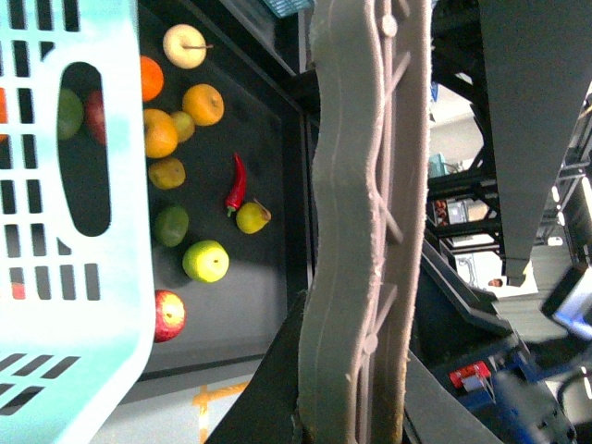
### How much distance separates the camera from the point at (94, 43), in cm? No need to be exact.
approx. 21 centimeters

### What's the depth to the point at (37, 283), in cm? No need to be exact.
approx. 24 centimeters

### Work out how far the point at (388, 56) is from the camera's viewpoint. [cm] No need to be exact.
approx. 6 centimeters

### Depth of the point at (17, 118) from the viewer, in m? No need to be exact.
approx. 0.23 meters

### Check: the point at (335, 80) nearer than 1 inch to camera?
nope

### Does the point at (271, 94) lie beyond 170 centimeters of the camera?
nope

